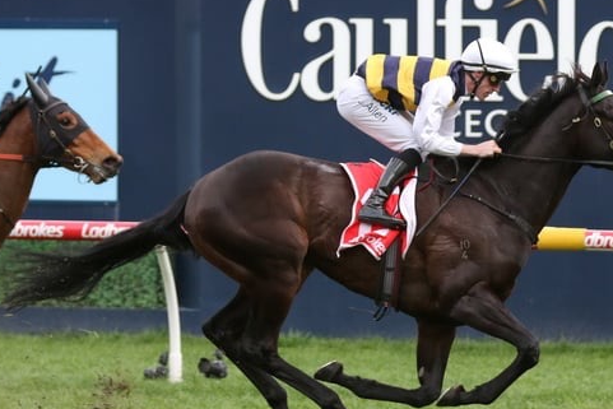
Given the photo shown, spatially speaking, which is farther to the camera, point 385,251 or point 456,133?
point 456,133

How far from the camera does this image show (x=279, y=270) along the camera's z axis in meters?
13.0

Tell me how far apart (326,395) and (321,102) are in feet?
27.5

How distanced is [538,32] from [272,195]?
8.18 metres

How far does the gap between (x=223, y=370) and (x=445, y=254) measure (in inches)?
172

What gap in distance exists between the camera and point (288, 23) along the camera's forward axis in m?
21.2

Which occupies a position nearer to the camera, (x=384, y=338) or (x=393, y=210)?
(x=393, y=210)

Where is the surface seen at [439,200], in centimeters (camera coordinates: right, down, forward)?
(54, -2, 1306)

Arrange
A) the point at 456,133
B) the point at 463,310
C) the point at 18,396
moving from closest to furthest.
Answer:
the point at 463,310
the point at 18,396
the point at 456,133

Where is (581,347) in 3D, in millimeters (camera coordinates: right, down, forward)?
(1777, 921, 20630)

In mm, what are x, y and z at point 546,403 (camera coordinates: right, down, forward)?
(1191, 989, 15890)

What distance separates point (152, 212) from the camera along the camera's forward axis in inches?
878

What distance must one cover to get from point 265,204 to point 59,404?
2.71 m

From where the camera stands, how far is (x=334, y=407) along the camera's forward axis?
508 inches

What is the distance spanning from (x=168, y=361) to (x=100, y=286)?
468 centimetres

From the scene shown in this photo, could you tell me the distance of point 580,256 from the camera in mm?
21066

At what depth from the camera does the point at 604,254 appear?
21036 mm

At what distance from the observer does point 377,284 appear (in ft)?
42.5

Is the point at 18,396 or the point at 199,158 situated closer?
the point at 18,396

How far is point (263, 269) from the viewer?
13.1 m

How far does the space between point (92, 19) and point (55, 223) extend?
15.4 feet

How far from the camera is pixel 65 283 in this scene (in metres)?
13.9

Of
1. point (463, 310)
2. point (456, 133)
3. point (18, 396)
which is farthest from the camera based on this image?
point (456, 133)
